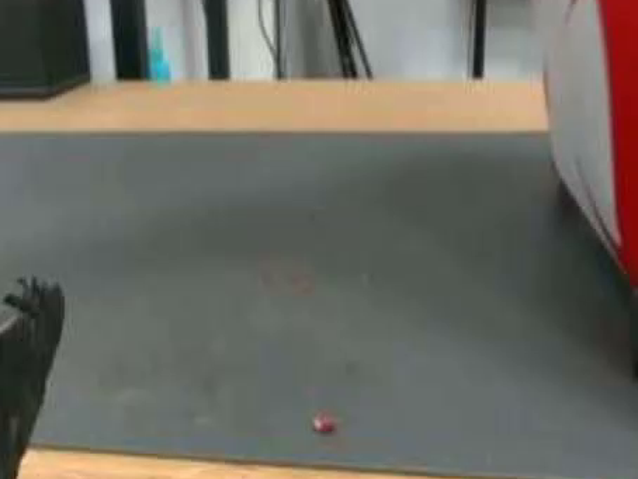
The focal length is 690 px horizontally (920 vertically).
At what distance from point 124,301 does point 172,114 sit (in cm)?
38.2

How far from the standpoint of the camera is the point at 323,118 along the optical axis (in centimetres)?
65.0

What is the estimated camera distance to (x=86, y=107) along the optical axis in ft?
2.41

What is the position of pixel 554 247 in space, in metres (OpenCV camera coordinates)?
(0.128, 0.004, 0.380)

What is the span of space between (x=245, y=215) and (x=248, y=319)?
0.398ft

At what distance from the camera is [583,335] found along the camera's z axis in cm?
30.1

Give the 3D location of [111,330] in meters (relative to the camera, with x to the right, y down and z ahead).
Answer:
(-0.095, 0.031, 0.309)

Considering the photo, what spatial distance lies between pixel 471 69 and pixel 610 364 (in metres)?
2.12

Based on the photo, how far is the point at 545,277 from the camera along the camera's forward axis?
0.35 meters

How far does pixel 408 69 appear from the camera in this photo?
3.06 m

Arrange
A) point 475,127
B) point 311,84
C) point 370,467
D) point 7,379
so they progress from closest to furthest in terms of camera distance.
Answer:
point 7,379 → point 370,467 → point 475,127 → point 311,84

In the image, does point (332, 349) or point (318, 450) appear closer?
point (318, 450)

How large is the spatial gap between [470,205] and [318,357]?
185 mm

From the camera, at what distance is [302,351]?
293 mm

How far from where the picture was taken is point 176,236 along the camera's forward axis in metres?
0.40

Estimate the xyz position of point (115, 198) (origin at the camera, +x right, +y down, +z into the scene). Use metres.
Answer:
(-0.139, -0.021, 0.463)

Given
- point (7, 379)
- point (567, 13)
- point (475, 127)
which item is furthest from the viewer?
point (475, 127)

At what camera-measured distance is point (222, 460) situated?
0.24 metres

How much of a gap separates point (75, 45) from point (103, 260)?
0.52 m

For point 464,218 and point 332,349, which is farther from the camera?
point 464,218

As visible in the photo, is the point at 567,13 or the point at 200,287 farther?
the point at 200,287

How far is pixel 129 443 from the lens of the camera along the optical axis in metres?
0.24

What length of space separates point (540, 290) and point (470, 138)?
24.7 cm
